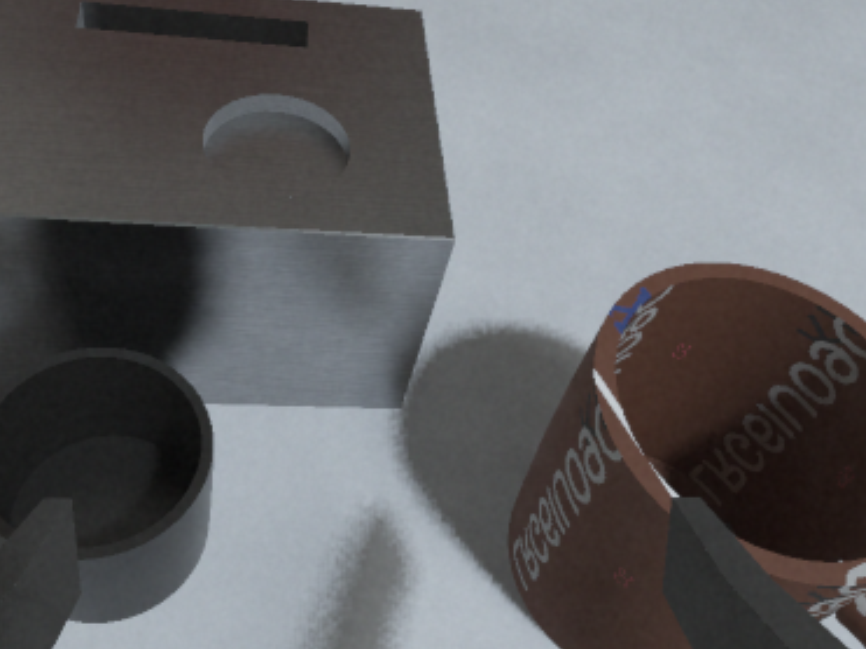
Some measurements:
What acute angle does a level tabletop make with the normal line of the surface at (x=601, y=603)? Roughly 3°.
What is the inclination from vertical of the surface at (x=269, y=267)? Roughly 0°.
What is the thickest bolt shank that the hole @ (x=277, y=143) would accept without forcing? Roughly 35 mm.
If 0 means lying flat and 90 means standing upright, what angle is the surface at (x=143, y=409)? Roughly 89°.
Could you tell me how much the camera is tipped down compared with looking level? Roughly 52°.
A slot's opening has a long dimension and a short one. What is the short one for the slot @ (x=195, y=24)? Roughly 11 mm.
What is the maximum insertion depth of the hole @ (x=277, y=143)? Roughly 5 mm.
